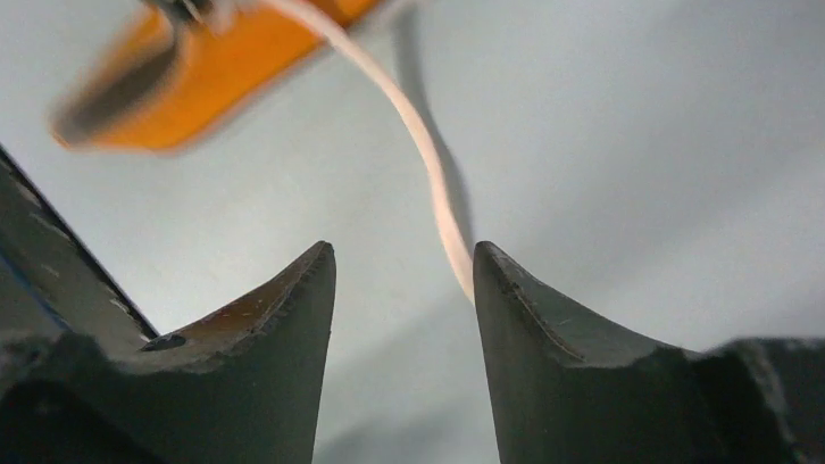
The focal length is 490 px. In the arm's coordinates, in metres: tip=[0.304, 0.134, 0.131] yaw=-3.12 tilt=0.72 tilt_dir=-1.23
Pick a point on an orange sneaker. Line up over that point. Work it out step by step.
Orange sneaker: at (181, 72)
Spot straight below the gripper: (465, 178)
Gap right in the image: about -0.124 m
Gap up in the image: about 0.057 m
Image right, in the arm's axes = (cos(yaw), sin(yaw)) = (cos(-3.12), sin(-3.12)) = (-1.000, -0.022)
Image up, in the arm's axes = (-sin(yaw), cos(yaw)) = (0.022, -1.000)
Move = gap right * image right + gap up * image up = -0.124 * (-1.000, -0.022) + 0.057 * (0.022, -1.000) = (0.125, -0.054) m
Target = tip + move = (0.304, 0.134) + (0.125, -0.054) = (0.429, 0.080) m
Length of the move = sqrt(0.125^2 + (-0.054)^2) = 0.136 m
Lined up before the move (within 0.02 m)? 0.136 >= 0.02, so no
